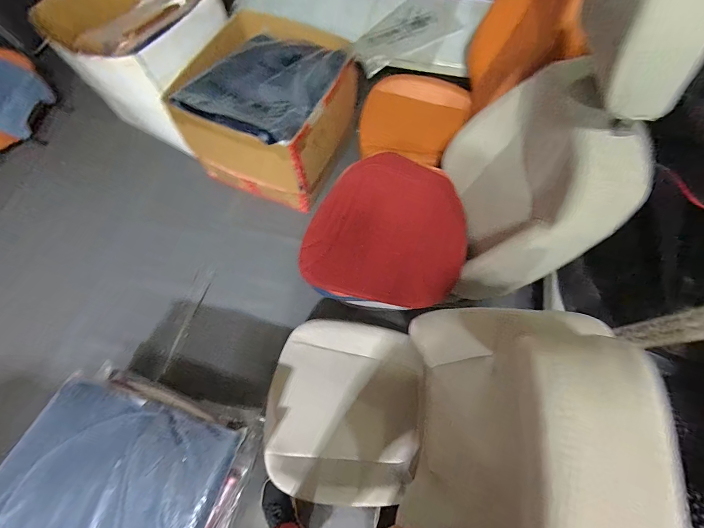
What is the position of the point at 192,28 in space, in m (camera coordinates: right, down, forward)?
(-0.596, -0.879, 1.205)

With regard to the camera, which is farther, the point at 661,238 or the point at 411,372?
the point at 411,372

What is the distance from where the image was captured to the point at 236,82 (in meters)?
1.184

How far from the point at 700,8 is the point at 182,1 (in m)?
1.415

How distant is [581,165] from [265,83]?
3.475ft

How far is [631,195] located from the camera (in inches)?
22.85

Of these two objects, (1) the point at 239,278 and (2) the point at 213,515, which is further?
(1) the point at 239,278

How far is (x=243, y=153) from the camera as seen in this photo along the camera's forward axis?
1.412 metres

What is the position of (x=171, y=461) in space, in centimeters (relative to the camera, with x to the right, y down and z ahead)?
(-42.0, 45.8, 74.9)

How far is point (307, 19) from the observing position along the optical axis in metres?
1.695

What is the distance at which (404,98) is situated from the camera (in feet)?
4.820

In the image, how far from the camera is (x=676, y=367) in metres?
0.877

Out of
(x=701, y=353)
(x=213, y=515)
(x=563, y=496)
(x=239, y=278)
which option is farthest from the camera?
(x=239, y=278)

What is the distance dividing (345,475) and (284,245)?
2.870 feet

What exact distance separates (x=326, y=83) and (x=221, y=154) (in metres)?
0.545

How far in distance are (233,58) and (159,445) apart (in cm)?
129.9

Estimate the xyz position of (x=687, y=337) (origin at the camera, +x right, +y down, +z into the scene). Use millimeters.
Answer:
(618, 136, 593)

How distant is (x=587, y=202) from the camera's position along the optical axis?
2.006 ft

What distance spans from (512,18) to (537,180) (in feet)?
2.389

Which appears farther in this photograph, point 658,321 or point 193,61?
point 193,61

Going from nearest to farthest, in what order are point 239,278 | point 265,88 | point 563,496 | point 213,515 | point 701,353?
point 563,496
point 213,515
point 701,353
point 265,88
point 239,278

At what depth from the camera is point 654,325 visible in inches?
25.86

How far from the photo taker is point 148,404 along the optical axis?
0.824 m
